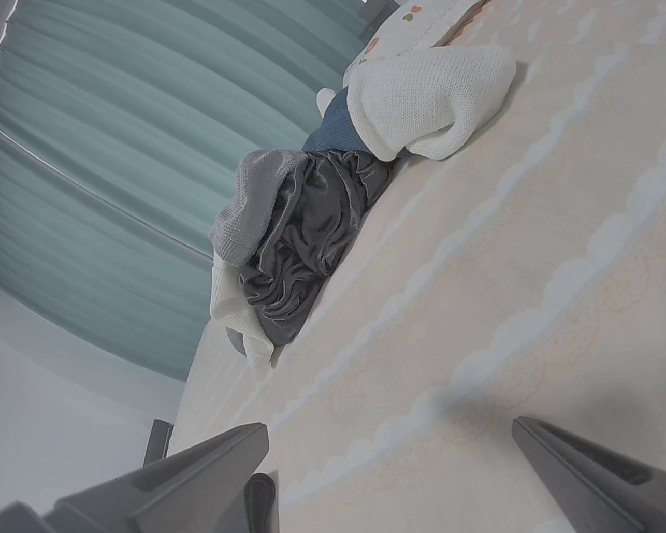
Along the camera's viewing axis, the spot at <241, 154> is 143.4 cm out.
The estimated distance from the spot at <144, 372> to the spot at <203, 135> is 229.7 cm.
Between the spot at <598, 439> and the spot at <411, 248>, the nearer to the camera turns out to be the spot at <598, 439>.
